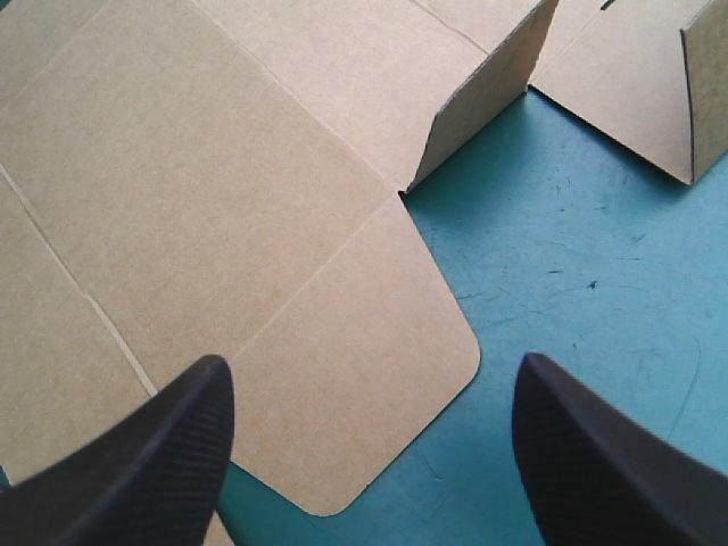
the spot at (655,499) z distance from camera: 69 mm
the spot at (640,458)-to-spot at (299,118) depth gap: 269 mm
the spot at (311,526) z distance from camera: 281 mm
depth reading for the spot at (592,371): 272 mm
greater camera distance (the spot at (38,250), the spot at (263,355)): The spot at (38,250)
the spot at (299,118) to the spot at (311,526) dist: 228 mm
